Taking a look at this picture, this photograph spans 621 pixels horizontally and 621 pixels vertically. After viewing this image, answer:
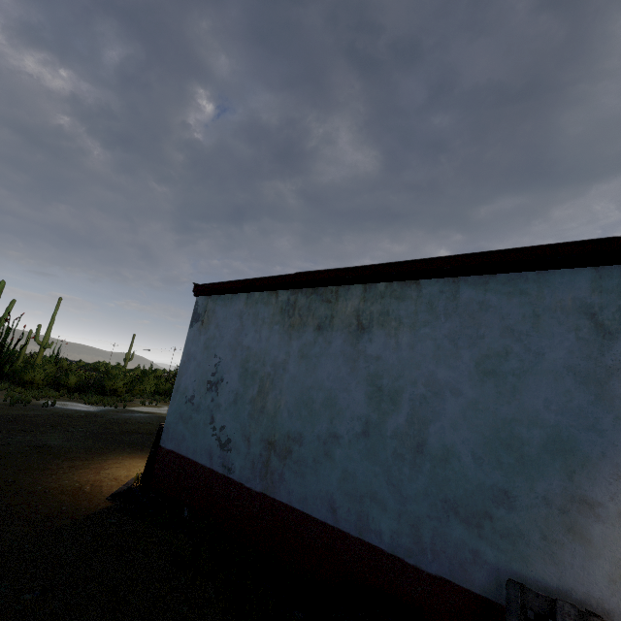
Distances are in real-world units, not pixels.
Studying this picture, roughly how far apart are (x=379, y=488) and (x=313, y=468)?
95 centimetres

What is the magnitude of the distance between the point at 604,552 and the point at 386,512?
1.85 metres

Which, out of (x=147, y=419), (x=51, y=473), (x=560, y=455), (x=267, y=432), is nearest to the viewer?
(x=560, y=455)

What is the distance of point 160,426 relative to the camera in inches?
253

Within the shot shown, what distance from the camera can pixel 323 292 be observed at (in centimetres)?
494

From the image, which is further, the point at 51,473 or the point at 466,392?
the point at 51,473

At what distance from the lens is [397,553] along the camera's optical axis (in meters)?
3.34

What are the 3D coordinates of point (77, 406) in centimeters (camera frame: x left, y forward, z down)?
(1342, 1786, 550)

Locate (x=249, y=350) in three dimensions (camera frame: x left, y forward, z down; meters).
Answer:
(1.08, 5.55, 0.72)

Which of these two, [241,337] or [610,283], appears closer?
[610,283]

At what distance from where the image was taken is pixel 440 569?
309 cm

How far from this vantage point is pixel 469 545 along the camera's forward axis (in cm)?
301

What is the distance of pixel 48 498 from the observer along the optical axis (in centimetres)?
528

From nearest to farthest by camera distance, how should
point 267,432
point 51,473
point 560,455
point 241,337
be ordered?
1. point 560,455
2. point 267,432
3. point 241,337
4. point 51,473

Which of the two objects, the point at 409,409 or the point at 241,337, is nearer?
the point at 409,409

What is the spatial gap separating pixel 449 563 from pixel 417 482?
2.36ft

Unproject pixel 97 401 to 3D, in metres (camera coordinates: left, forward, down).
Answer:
(13.35, 19.47, 5.69)

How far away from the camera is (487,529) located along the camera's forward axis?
2967mm

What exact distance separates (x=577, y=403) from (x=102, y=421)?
16.3m

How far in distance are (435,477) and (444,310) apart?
1867mm

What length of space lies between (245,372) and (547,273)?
4511 mm

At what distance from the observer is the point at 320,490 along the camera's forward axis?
404 cm

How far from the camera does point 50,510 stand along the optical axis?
192 inches
